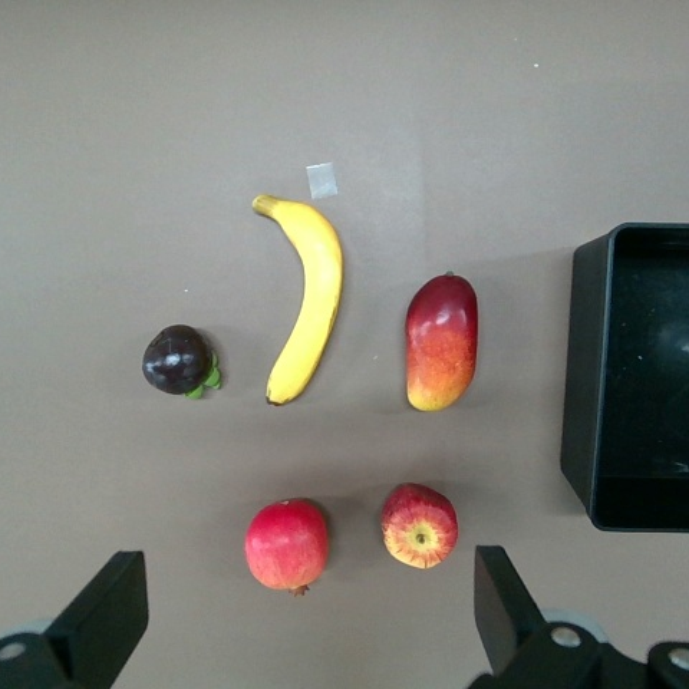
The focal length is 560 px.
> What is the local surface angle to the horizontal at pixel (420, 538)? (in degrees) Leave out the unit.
7
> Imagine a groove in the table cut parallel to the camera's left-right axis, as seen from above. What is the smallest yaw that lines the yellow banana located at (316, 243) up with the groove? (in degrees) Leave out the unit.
86
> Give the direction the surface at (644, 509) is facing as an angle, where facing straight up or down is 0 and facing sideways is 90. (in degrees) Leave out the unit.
88
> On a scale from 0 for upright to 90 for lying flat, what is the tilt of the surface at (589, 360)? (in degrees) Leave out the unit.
6
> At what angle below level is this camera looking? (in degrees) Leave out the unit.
83
